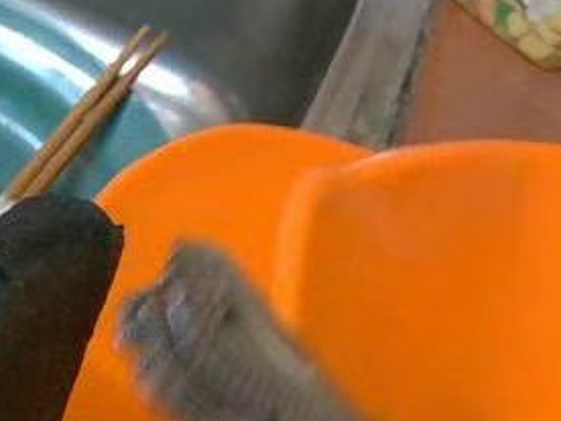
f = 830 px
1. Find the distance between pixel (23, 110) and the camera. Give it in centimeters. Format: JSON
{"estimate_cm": 37.0}
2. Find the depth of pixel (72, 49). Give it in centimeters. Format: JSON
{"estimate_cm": 37.9}
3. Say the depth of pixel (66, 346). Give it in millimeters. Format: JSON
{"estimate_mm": 90}
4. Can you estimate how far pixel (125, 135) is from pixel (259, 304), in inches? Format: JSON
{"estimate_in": 10.5}
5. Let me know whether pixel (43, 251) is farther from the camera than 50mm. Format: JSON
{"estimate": true}
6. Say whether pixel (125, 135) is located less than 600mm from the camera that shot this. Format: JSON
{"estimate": true}
